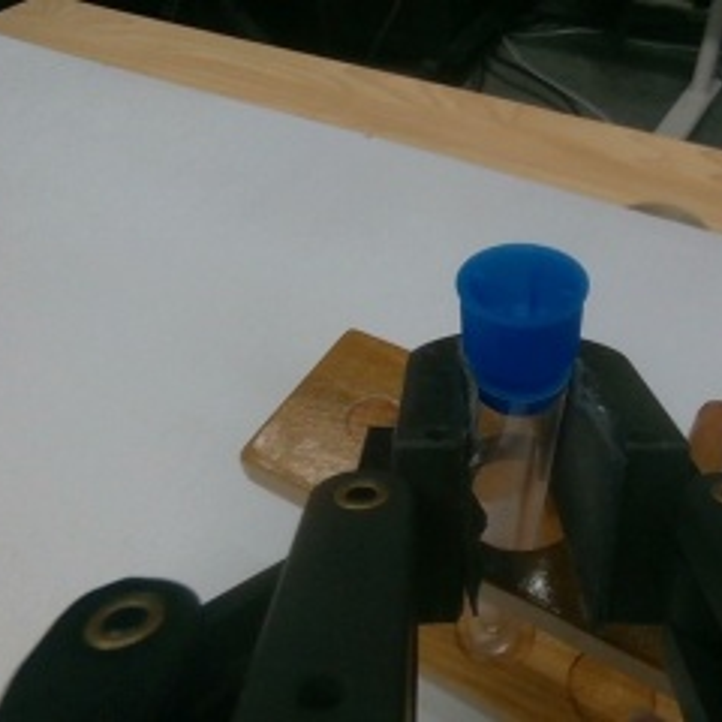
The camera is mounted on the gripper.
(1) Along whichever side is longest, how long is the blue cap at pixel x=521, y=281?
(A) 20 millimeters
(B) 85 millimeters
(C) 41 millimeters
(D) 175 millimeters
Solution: A
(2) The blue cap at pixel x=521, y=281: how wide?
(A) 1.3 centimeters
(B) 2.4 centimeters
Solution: A
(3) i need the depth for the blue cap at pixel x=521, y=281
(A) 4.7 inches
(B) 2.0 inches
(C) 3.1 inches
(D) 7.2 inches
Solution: C
